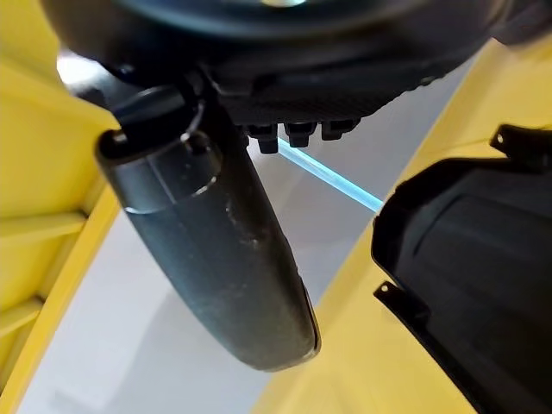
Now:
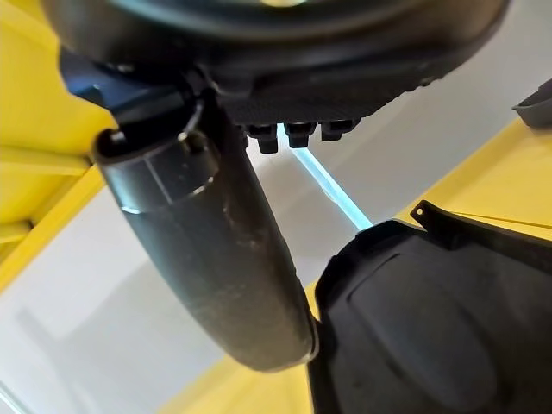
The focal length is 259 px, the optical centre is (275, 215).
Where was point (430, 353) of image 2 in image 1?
[510, 267]
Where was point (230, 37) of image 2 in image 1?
on the gripper
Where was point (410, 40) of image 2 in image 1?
on the gripper
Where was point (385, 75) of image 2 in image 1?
on the gripper
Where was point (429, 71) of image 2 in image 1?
on the gripper
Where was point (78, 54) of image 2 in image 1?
on the gripper
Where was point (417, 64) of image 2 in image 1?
on the gripper
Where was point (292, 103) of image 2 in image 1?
on the gripper
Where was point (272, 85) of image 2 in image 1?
on the gripper
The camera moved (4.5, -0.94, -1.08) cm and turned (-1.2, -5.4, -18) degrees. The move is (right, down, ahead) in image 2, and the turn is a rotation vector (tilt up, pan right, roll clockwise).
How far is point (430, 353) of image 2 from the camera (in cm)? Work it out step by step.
Match in image 1: (510, 267)
Lens distortion: small
With the camera's turn undone = (510, 267) rotated by (1.2, 5.4, 18) degrees = (526, 346)
Disparity in x = 526 - 430 = 96 px
Pixels from centre = 526 - 275 = 251 px
Depth = (focal length * move right - pixels from centre * move ahead) / disparity = (259 * 4.5 - 251 * (-1.08)) / 96 = (1165.5 - (-271.08)) / 96 = 1436.58 / 96 = 15.0 cm
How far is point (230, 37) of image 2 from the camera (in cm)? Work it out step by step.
Match in image 1: it moves with the camera, so can't triangulate
Depth by eye: about 4.6 cm
